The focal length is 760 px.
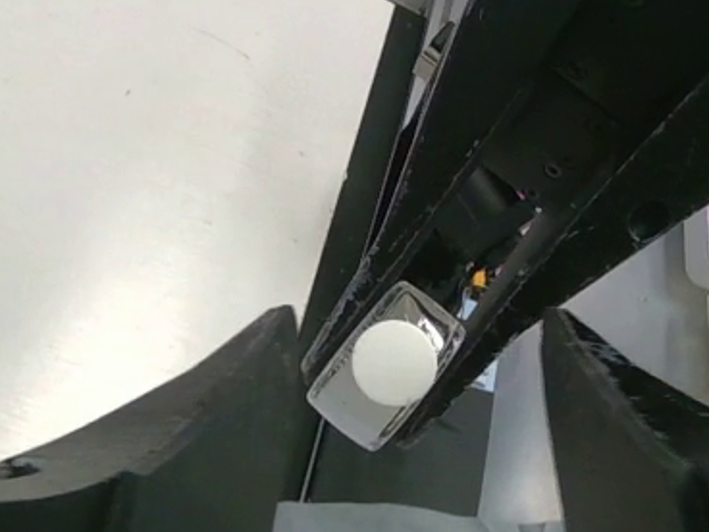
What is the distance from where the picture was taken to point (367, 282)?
0.587 ft

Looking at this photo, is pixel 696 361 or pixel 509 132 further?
pixel 696 361

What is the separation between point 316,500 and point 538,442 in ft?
0.632

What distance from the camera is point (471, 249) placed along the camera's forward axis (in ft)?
0.577

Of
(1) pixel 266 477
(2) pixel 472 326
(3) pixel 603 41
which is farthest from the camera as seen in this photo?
(2) pixel 472 326

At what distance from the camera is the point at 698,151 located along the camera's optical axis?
0.141 meters

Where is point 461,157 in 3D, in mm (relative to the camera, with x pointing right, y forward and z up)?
(23, 163, 24)

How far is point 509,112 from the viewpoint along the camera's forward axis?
15.6 cm

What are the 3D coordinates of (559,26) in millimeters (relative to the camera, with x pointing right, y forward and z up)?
(40, 142, 47)

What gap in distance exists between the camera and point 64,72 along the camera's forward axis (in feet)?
1.894

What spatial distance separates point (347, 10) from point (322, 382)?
0.588 meters

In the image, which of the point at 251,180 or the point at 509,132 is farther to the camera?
the point at 251,180

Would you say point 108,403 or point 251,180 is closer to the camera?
point 108,403

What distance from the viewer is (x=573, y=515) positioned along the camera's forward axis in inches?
4.14

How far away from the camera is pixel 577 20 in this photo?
149 millimetres

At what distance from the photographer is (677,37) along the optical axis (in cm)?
14.2

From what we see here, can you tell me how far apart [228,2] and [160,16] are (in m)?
0.063

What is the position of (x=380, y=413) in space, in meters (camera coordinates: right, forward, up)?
(0.006, 0.171, -0.033)

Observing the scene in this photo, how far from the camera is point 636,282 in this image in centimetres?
71.3

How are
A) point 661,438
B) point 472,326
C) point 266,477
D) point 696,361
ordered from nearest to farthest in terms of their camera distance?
point 661,438
point 266,477
point 472,326
point 696,361

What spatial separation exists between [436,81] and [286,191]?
1.495 ft

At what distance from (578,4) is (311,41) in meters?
0.563

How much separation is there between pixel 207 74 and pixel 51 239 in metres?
0.187
